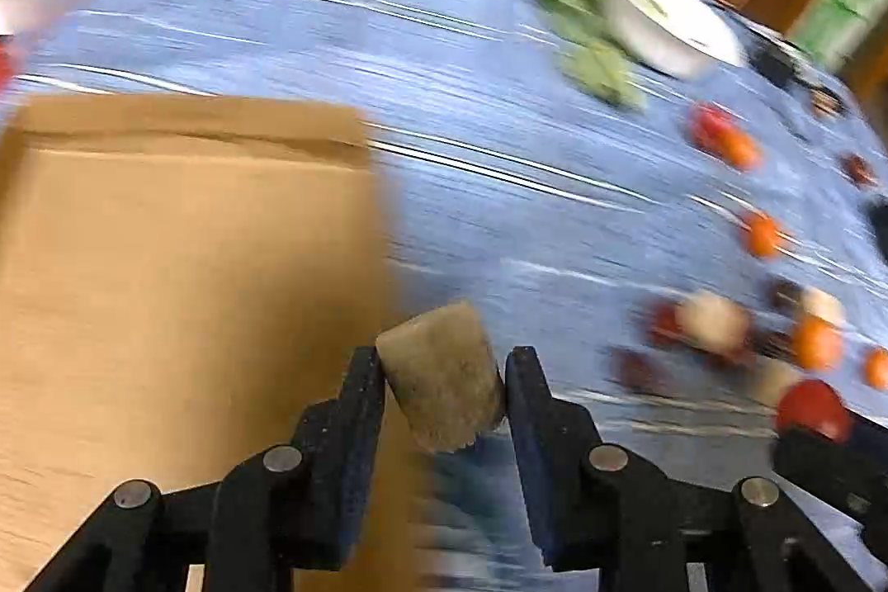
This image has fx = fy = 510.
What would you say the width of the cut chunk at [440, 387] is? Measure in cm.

About 2.5 cm, judging by the image.

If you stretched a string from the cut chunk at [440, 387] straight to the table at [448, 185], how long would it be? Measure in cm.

approx 18.0 cm

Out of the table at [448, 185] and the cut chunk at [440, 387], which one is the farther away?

The table, by depth.

